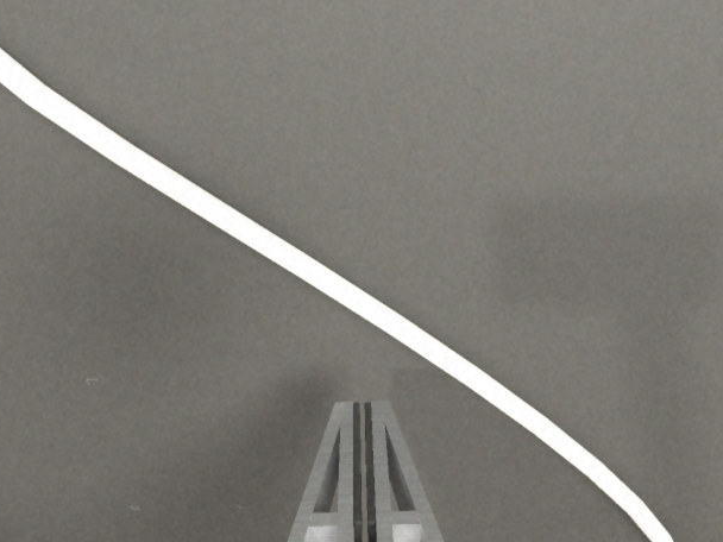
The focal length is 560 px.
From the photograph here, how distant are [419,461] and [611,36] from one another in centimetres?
12.5

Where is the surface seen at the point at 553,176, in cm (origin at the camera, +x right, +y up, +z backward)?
(4.4, 2.2, -12.9)

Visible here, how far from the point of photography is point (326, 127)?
4.98 inches

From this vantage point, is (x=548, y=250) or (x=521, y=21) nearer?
(x=521, y=21)

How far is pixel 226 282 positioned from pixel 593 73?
0.326ft

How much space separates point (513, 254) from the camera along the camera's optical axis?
0.14 metres

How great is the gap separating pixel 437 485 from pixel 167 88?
0.14m

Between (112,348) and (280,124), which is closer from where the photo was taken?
(280,124)

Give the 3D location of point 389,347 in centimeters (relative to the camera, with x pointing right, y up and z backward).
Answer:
(0.8, -2.1, -15.2)

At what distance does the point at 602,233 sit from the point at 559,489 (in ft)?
0.28

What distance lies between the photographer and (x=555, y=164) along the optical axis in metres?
0.13

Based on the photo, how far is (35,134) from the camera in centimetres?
13.0

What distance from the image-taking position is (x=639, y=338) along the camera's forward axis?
0.486 ft

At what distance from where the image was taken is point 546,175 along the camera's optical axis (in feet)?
0.42

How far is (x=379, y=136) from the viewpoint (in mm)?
127

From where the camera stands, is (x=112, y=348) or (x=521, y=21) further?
(x=112, y=348)

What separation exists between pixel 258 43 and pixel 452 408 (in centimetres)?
10.9

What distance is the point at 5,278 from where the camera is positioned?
14.7 centimetres

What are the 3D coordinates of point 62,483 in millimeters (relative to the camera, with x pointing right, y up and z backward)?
(-96, -68, -181)

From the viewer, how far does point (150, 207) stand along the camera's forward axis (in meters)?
0.14

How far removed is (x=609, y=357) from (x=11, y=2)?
0.540ft
